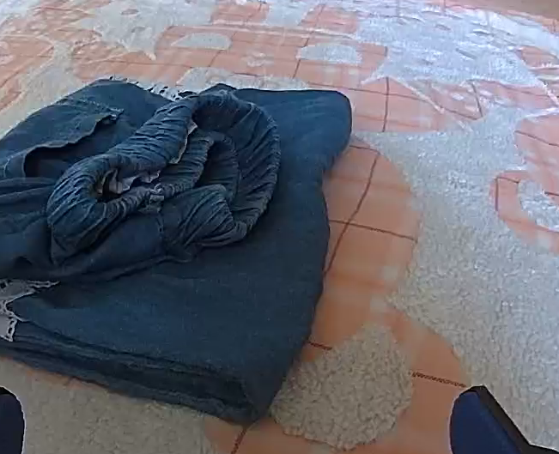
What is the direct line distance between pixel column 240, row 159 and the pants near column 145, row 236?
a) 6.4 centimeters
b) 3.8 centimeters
a) 6.4 centimeters

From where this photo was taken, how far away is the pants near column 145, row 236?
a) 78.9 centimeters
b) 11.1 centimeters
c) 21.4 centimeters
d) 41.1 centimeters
c) 21.4 centimeters

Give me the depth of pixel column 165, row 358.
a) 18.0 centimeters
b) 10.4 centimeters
a) 18.0 centimeters

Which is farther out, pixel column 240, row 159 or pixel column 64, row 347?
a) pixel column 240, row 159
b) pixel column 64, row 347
a) pixel column 240, row 159

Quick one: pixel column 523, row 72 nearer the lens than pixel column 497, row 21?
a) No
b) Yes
b) Yes

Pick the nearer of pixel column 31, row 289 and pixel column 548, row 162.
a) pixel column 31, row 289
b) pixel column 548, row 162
a) pixel column 31, row 289

